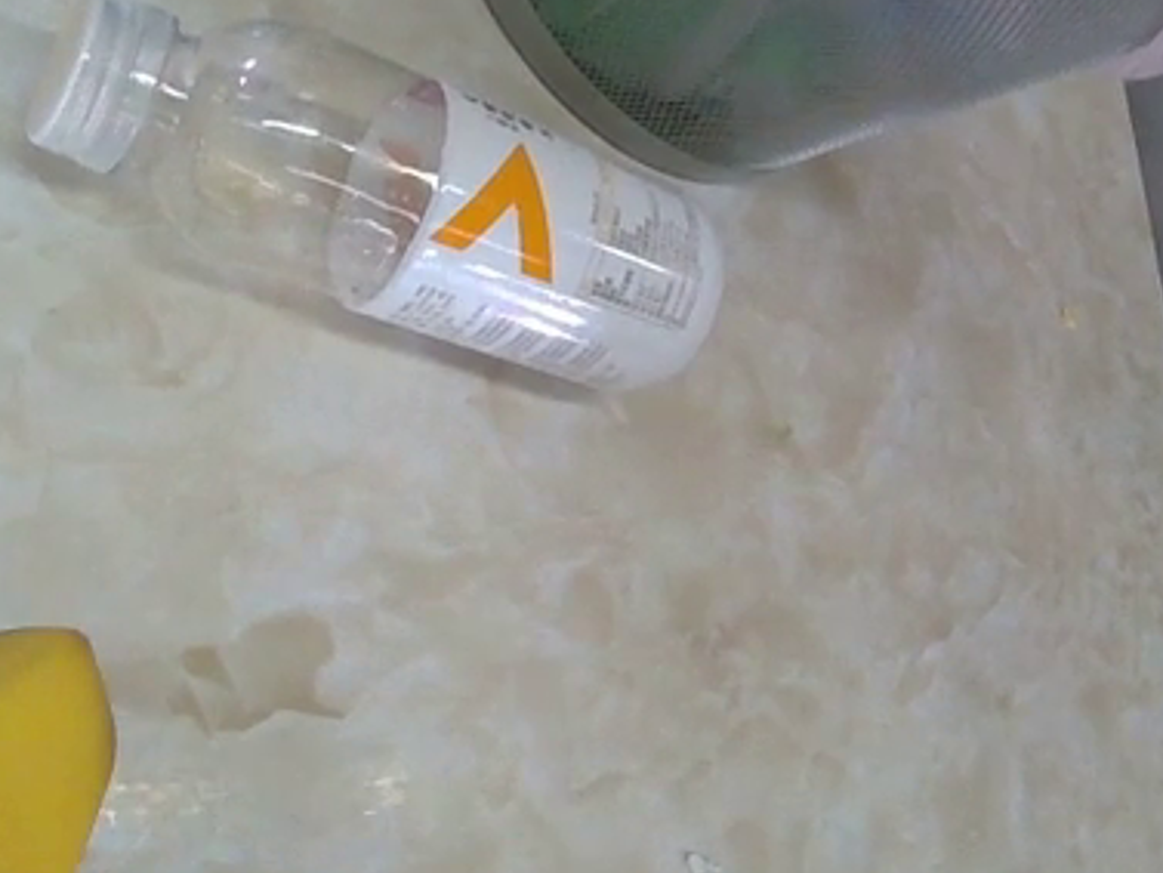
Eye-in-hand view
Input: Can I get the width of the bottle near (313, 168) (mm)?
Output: 65
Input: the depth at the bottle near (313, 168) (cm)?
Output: 31.0
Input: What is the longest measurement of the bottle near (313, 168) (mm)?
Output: 182
